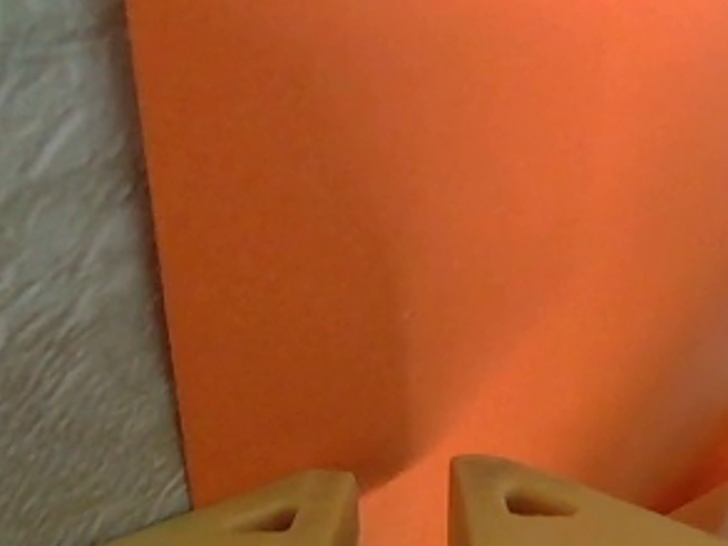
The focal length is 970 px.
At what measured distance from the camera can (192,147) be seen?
0.221 feet

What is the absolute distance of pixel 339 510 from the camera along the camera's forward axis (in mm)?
84

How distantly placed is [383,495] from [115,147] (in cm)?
5.0

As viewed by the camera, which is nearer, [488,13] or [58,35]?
[58,35]

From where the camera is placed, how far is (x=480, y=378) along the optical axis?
0.338 ft

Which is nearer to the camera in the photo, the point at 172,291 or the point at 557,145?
the point at 172,291

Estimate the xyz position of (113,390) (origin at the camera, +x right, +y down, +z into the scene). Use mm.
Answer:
(-18, 8, 73)

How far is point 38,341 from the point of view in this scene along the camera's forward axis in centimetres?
6.7

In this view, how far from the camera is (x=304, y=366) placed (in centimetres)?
8.5

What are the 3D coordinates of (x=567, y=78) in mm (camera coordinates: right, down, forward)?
(20, -19, 92)

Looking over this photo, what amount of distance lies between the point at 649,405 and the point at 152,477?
0.255 ft

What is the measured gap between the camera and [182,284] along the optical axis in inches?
2.85

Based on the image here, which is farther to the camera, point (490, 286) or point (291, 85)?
point (490, 286)

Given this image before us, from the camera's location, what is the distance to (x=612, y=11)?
0.09 metres

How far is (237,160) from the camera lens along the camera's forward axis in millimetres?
71

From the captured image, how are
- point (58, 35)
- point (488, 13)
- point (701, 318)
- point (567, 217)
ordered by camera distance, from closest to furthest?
point (58, 35)
point (488, 13)
point (567, 217)
point (701, 318)

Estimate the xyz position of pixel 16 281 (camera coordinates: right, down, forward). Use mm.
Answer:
(-23, 0, 64)

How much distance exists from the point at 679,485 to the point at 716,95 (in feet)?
0.22

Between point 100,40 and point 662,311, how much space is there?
0.09 meters

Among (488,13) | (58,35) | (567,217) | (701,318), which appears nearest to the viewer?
(58,35)

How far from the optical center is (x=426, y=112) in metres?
0.08

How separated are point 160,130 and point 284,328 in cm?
2.2
